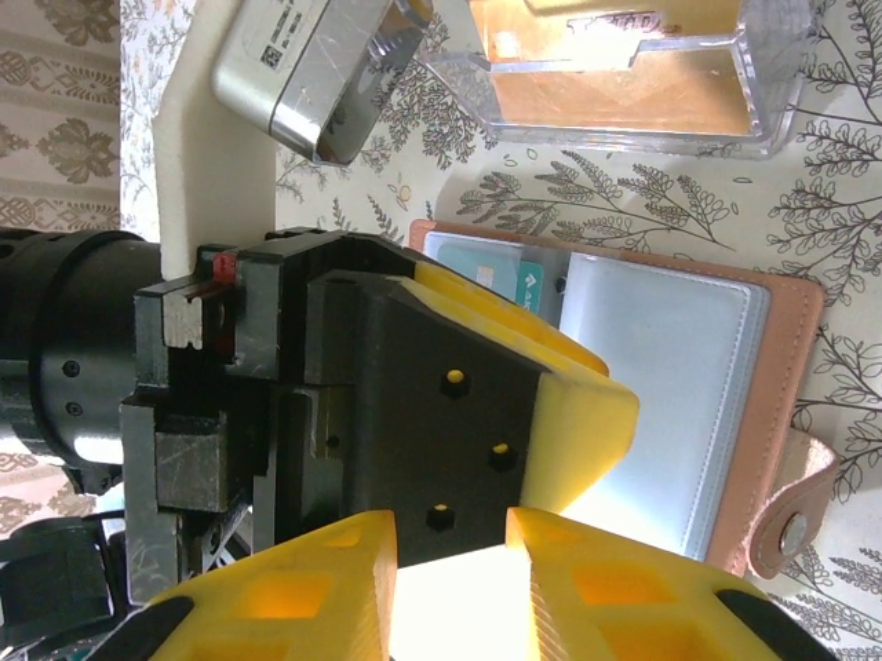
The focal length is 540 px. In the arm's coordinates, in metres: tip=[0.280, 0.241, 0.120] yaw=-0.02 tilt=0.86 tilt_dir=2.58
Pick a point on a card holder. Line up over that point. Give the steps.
Card holder: at (662, 372)
Where the gripper would land: (497, 514)
Offset right in the image ≈ -0.004 m
Offset up in the image ≈ 0.019 m
Image right, in the arm's axes = (cos(yaw), sin(yaw)) = (cos(-0.02), sin(-0.02)) = (1.000, -0.020)
Image up, in the arm's axes = (-sin(yaw), cos(yaw)) = (0.020, 1.000)
Move = offset right × image right + offset up × image up = -0.004 × (1.000, -0.020) + 0.019 × (0.020, 1.000) = (-0.004, 0.019) m
Target = tip + move = (0.280, 0.241) + (-0.004, 0.019) = (0.276, 0.260) m
Distance to move = √((-0.004)² + 0.019²) = 0.019 m
Lined up already (within 0.02 m)? 0.019 < 0.02, so yes
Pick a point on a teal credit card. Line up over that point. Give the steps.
Teal credit card: at (513, 282)
Where the gripper would land: (497, 514)
Offset right in the image ≈ -0.059 m (measured in the arm's xy plane; from this camera angle, the point appears right of the landing spot)
Offset up in the image ≈ 0.049 m
Image right, in the arm's axes = (cos(yaw), sin(yaw)) = (cos(-0.02), sin(-0.02)) = (1.000, -0.020)
Image up, in the arm's axes = (-sin(yaw), cos(yaw)) = (0.020, 1.000)
Move = offset right × image right + offset up × image up = -0.059 × (1.000, -0.020) + 0.049 × (0.020, 1.000) = (-0.058, 0.050) m
Target = tip + move = (0.280, 0.241) + (-0.058, 0.050) = (0.222, 0.291) m
Distance to move = √((-0.058)² + 0.050²) = 0.077 m
Lined up already (within 0.02 m)? 0.077 ≥ 0.02, so no
